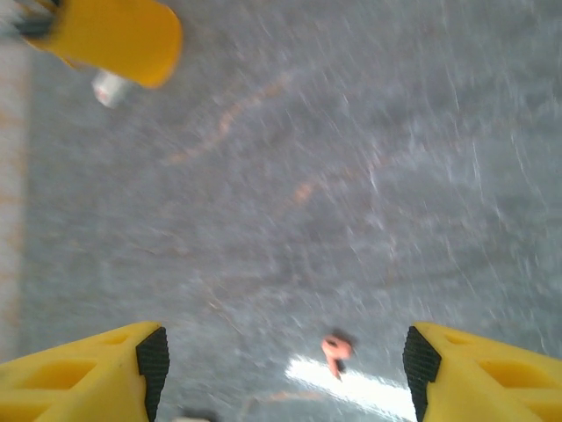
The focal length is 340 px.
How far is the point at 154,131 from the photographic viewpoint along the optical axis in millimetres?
397

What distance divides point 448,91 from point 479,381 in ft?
0.720

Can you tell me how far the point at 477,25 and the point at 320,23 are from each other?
120 millimetres

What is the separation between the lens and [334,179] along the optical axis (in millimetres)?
277

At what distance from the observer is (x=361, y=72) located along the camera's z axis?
266 mm

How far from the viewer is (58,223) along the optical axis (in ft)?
1.689

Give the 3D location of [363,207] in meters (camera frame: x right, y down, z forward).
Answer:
(0.060, -0.001, 0.264)

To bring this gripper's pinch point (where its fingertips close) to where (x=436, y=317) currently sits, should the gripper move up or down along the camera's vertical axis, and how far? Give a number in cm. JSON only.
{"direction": "down", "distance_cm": 4.0}

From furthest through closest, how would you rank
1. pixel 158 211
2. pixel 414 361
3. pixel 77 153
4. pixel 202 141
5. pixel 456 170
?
1. pixel 77 153
2. pixel 158 211
3. pixel 202 141
4. pixel 456 170
5. pixel 414 361

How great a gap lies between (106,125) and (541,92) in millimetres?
462

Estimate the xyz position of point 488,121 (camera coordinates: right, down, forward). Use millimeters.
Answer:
(132, -56, 220)

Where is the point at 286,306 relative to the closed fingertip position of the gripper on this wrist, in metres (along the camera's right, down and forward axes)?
(0.002, 0.050, 0.205)

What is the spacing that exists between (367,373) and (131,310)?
0.966ft

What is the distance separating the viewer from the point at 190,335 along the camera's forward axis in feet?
1.180

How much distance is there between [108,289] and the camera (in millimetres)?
441

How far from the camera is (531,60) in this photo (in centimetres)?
20.9

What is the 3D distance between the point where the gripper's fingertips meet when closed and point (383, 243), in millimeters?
178

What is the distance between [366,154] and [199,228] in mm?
187

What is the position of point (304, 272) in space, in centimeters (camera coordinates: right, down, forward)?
(1.7, 5.4, 29.0)

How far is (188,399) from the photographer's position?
0.360 metres

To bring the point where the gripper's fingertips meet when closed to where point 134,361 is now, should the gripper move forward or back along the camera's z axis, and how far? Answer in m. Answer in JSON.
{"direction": "back", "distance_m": 0.019}

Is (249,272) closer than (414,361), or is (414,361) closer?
(414,361)

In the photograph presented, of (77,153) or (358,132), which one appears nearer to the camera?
(358,132)

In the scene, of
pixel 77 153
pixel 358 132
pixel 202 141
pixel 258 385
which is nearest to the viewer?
pixel 358 132

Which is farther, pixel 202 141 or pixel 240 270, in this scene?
pixel 202 141

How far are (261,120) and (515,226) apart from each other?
0.709 ft

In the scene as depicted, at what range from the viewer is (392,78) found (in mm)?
253
